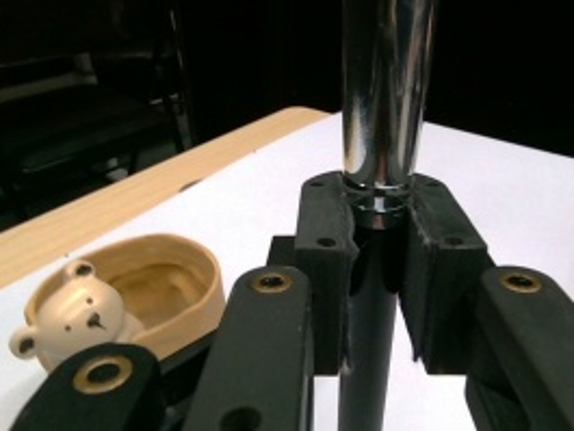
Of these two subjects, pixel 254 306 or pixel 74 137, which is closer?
pixel 254 306

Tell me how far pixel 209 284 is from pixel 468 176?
1.017 ft

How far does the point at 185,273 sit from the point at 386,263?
0.159m

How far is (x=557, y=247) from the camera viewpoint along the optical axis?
340 mm

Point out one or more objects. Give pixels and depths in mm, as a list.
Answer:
- cup (165, 289): 246 mm
- spoon (382, 72): 77 mm

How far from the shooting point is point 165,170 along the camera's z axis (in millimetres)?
513

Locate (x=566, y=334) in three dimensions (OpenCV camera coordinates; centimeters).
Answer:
(3.6, 1.6, 5.8)

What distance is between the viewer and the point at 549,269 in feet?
1.046

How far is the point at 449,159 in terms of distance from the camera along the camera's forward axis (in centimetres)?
47.3

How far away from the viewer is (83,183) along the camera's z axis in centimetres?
174.6

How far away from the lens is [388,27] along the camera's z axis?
2.84 inches

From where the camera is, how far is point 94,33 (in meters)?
1.072

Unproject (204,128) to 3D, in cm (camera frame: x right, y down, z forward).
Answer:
(-26.8, -28.9, 160.5)

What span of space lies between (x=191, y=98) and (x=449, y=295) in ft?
5.123

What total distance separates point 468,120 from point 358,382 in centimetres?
83.9

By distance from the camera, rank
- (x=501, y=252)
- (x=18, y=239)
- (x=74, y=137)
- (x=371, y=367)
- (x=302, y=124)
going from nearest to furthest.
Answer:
(x=371, y=367), (x=501, y=252), (x=18, y=239), (x=302, y=124), (x=74, y=137)

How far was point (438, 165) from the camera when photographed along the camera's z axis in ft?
1.513

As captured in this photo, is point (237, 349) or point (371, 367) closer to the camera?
point (237, 349)
